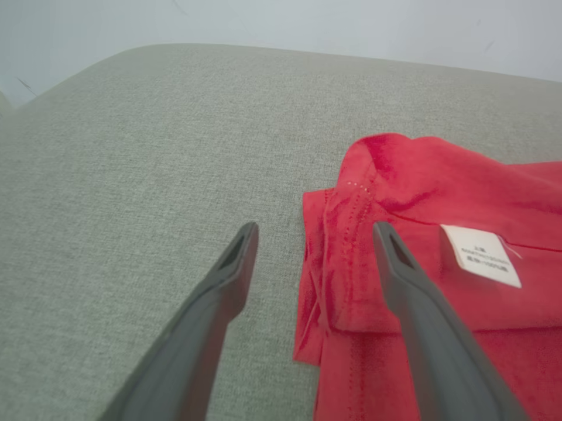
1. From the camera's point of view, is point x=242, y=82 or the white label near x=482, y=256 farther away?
point x=242, y=82
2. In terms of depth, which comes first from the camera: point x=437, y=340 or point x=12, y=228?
point x=437, y=340
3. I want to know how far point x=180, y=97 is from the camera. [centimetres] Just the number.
27.2
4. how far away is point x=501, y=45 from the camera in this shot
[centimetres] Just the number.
48.5
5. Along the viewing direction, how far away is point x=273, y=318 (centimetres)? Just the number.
13.3
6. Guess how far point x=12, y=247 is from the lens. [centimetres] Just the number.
16.9
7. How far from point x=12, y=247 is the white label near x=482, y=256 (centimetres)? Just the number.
24.7
